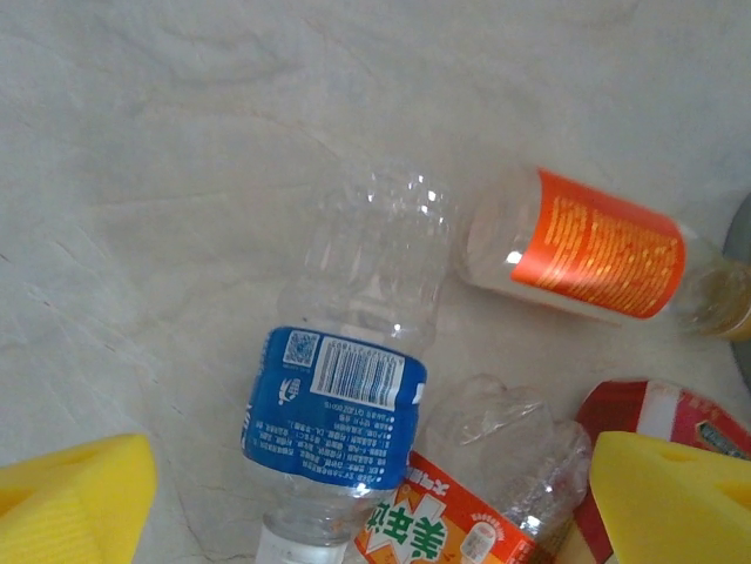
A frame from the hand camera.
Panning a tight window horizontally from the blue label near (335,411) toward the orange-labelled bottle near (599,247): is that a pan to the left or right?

right

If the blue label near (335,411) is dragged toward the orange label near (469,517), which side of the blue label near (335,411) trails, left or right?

left

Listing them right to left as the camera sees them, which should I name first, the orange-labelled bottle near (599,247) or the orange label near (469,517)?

the orange-labelled bottle

